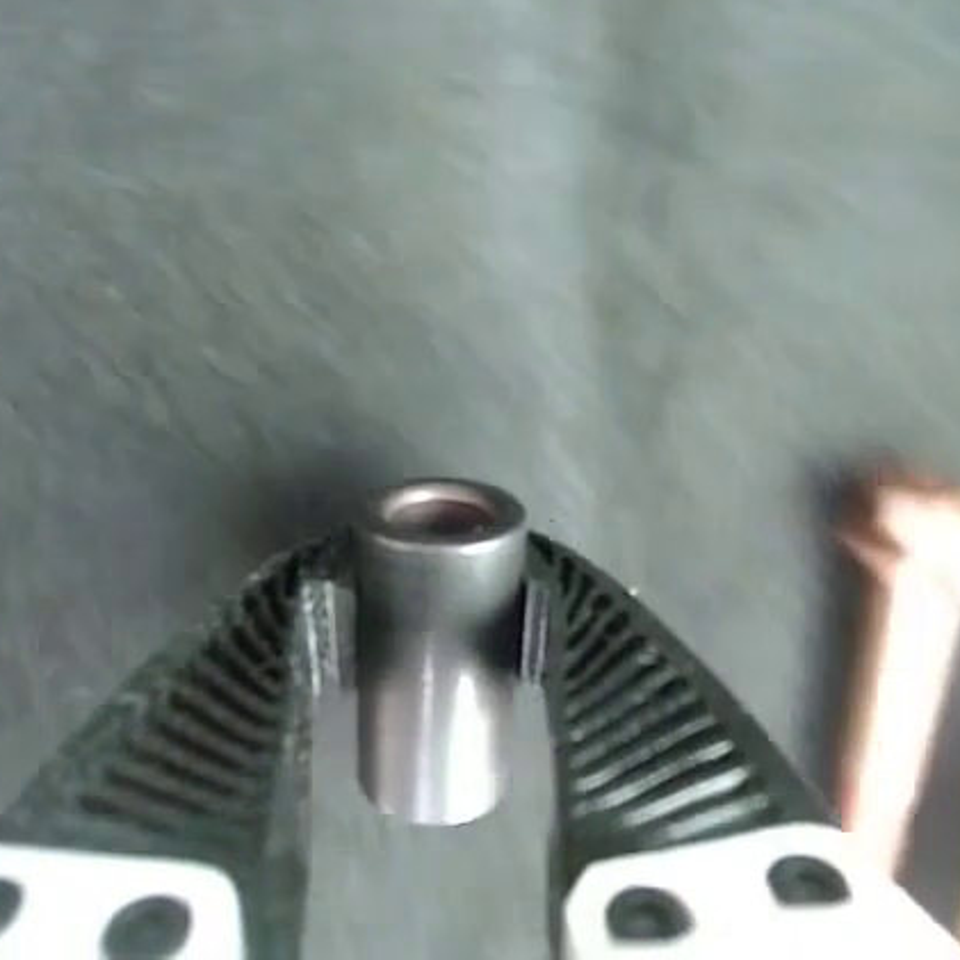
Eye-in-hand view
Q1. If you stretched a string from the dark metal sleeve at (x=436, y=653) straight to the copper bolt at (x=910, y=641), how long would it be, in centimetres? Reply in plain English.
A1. The actual distance between the dark metal sleeve at (x=436, y=653) and the copper bolt at (x=910, y=641) is close to 9.7 cm.

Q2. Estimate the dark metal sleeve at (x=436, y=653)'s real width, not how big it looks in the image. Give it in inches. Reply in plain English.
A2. The dark metal sleeve at (x=436, y=653) is roughly 0.8 in across.

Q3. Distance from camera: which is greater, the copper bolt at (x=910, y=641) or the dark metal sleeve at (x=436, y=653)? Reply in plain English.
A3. Of the pair the copper bolt at (x=910, y=641) and the dark metal sleeve at (x=436, y=653), the one farther out is the copper bolt.

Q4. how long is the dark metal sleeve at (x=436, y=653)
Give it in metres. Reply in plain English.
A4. The longest measurement of the dark metal sleeve at (x=436, y=653) is around 0.043 m.

